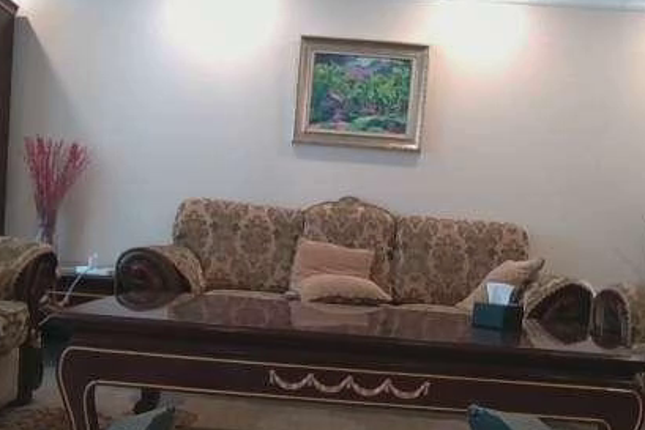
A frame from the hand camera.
Before I pick it up, is the framed painting at [363, 93] wider than 0.4 m? Yes or no?
Answer:
Yes
How far does the camera sit from the framed painting at [363, 93]?
Answer:
3.82 m
